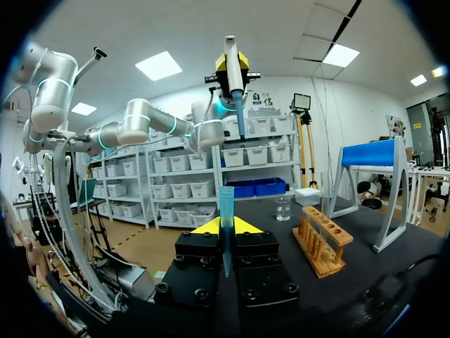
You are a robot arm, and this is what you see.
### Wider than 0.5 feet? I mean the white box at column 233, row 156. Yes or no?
Yes.

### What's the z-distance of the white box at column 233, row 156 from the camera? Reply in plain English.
Close to 6 feet.

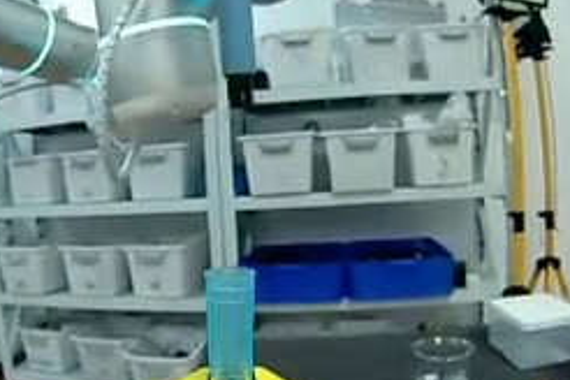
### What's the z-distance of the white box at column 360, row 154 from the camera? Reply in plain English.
Close to 6 feet.

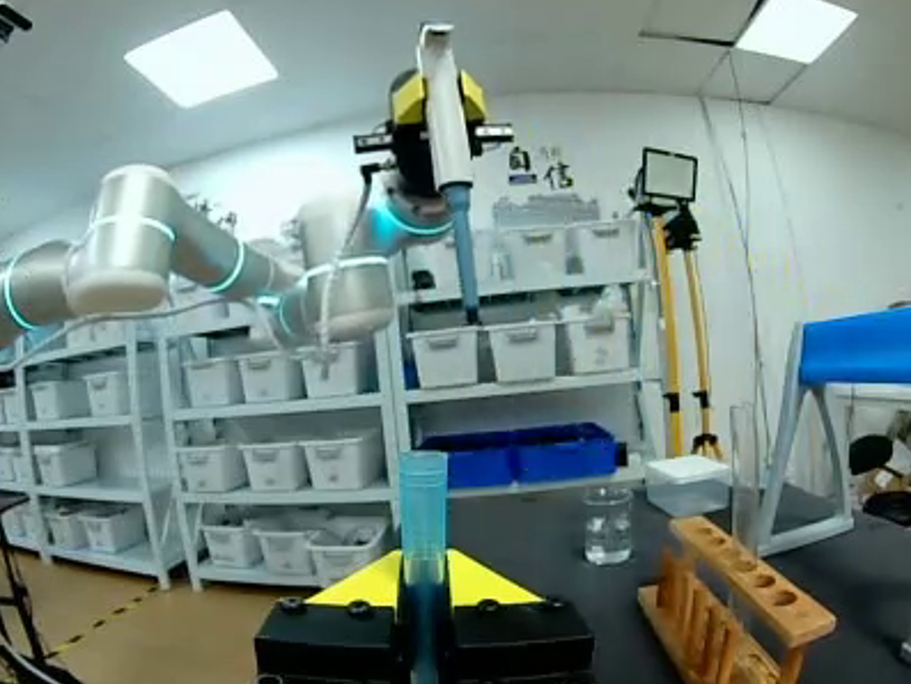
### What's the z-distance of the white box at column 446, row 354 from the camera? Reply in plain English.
Close to 6 feet.

